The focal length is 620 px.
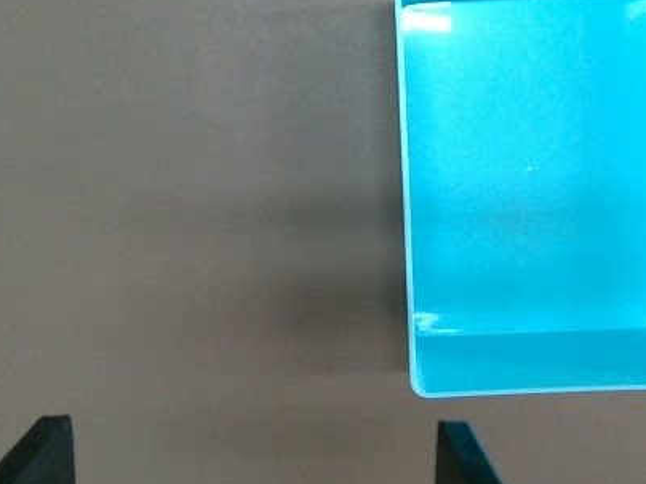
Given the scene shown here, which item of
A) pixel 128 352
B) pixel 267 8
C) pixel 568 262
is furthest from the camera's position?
pixel 128 352

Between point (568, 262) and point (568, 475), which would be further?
point (568, 475)

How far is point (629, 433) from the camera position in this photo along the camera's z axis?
588 mm

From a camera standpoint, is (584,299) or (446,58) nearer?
(446,58)

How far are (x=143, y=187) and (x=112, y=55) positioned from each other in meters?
0.12

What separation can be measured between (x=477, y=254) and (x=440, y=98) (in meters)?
0.14

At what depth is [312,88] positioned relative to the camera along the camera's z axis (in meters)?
0.53

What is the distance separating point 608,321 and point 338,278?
0.24 meters

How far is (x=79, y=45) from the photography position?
0.53 meters

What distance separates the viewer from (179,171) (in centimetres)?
55.3

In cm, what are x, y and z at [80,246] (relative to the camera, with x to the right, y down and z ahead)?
(-22.7, 0.4, 57.2)

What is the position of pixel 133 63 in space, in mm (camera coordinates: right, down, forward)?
(-168, -159, 533)

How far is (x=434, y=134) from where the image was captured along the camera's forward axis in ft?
1.76

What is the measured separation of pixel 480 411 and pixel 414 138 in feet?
0.86

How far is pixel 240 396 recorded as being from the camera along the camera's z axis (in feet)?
1.96

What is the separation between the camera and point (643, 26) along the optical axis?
0.51 metres

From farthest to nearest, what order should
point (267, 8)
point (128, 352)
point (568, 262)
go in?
point (128, 352)
point (568, 262)
point (267, 8)

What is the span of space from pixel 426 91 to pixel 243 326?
269 millimetres

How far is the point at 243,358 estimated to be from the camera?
0.59 metres

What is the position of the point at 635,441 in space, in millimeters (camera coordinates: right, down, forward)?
(289, 185, 589)

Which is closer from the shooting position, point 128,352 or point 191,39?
point 191,39

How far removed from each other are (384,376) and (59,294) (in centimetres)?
31.7

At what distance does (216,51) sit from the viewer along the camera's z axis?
0.53m
